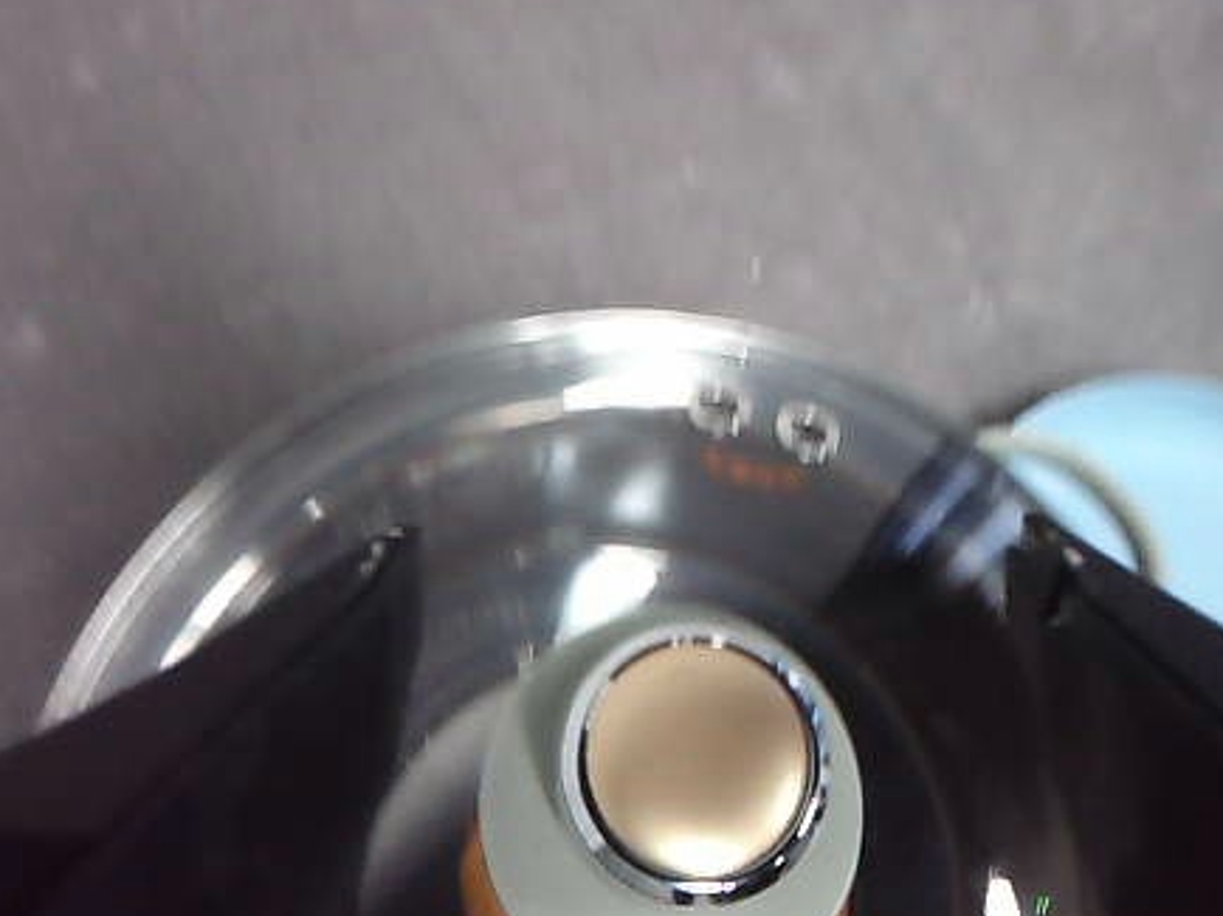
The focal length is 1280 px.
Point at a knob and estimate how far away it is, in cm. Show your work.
Location: (700, 762)
Edges: (604, 690), (789, 833)
Span in the image = √((789 - 604)² + (833 - 690)²) = 234 px
Real span ≈ 3.8 cm
Depth = focal length · real span / span in the image = 1280 · 3.8 / 234 = 20.8 cm
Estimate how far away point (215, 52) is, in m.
0.528
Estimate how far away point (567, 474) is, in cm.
32.3
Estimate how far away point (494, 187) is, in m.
0.511
